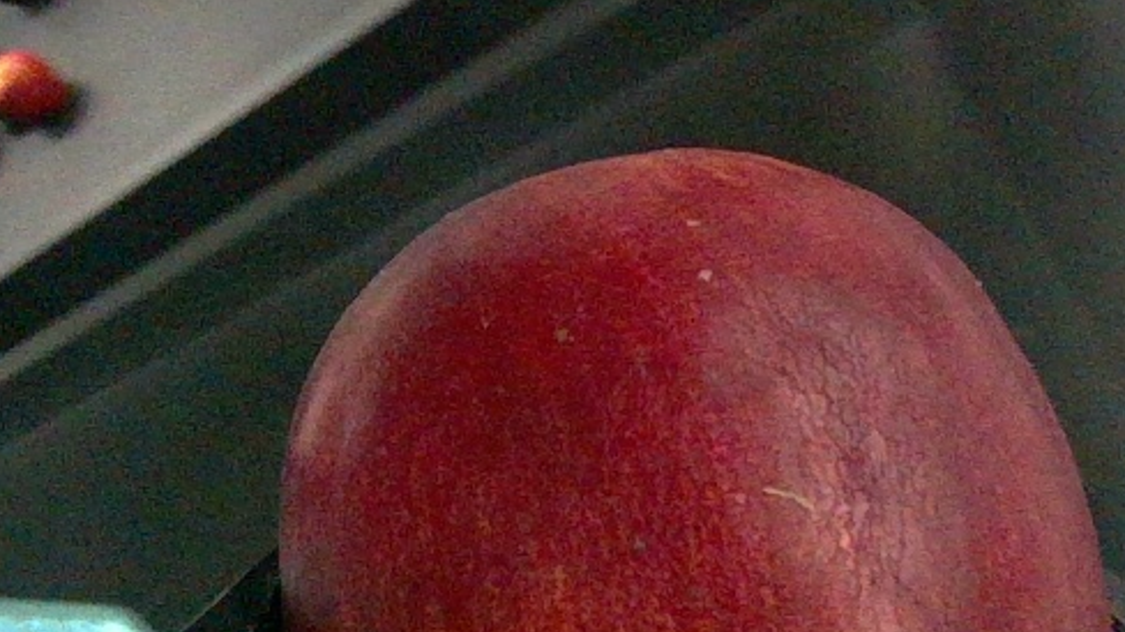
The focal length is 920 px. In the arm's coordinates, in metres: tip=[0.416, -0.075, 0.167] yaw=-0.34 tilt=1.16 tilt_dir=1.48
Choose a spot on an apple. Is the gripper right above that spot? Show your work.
Apple: pixel (695, 513)
Where the gripper would land: (673, 565)
Error right in the image ≈ 0.018 m
Error up in the image ≈ -0.012 m (measured parallel to the ground, though from here the point appears above the landing spot)
Image right, in the arm's axes = (cos(yaw), sin(yaw)) = (cos(-0.34), sin(-0.34)) = (0.943, -0.333)
Image up, in the arm's axes = (-sin(yaw), cos(yaw)) = (0.333, 0.943)
Move = error right × image right + error up × image up = 0.018 × (0.943, -0.333) + (-0.012) × (0.333, 0.943) = (0.013, -0.017) m
Goal = tip + move = (0.416, -0.075) + (0.013, -0.017) = (0.429, -0.092) m
Length of the move = √(0.013² + (-0.017)²) = 0.021 m
Lined up (within 0.02 m)? 0.021 ≥ 0.02, so no
